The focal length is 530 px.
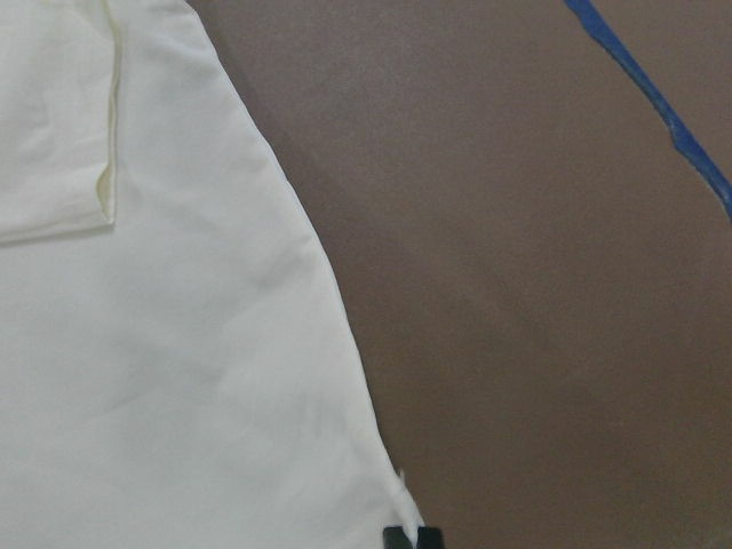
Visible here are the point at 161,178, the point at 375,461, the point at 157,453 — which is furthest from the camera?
the point at 161,178

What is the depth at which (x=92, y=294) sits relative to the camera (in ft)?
0.790

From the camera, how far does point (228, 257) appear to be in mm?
237

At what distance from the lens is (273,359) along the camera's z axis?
225mm

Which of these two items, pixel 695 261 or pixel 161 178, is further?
pixel 161 178

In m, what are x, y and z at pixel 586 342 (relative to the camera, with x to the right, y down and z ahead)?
(0.089, 0.028, 0.216)

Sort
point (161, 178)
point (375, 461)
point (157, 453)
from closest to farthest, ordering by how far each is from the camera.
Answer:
point (375, 461)
point (157, 453)
point (161, 178)

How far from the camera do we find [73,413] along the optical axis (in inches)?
9.06

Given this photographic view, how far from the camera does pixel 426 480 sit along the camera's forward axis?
211 mm

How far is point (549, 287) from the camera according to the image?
0.729 feet

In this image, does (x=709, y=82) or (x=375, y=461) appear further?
(x=709, y=82)

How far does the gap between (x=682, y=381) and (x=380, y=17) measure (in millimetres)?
210

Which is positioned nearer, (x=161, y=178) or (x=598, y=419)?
(x=598, y=419)

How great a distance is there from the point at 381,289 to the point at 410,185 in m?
0.049

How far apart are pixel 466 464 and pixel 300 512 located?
69 mm

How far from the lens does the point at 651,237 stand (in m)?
0.222

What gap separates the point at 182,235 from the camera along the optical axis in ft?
0.793

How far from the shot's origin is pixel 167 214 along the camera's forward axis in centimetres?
24.5

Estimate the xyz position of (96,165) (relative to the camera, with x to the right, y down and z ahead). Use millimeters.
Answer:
(-130, -51, 253)

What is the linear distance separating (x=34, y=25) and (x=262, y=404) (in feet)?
0.757

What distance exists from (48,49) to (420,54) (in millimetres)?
189

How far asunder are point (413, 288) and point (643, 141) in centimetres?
12.0

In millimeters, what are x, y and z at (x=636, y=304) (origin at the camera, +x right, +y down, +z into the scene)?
(110, 13, 217)
